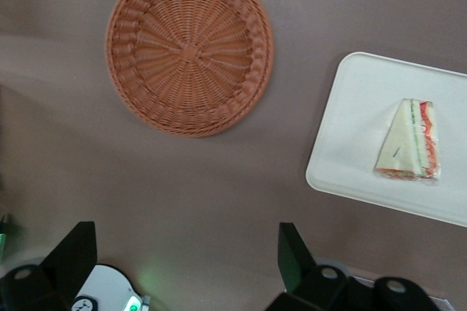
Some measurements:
Going 9 inches along the direction the fingers point: short of the reddish-brown woven basket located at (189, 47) still? (Y/N)
Y

Where does the reddish-brown woven basket sit, left or right, with respect to the gripper?
left

Which vertical adjustment, up or down in the camera picture, aims the jaws straight at the reddish-brown woven basket?
up

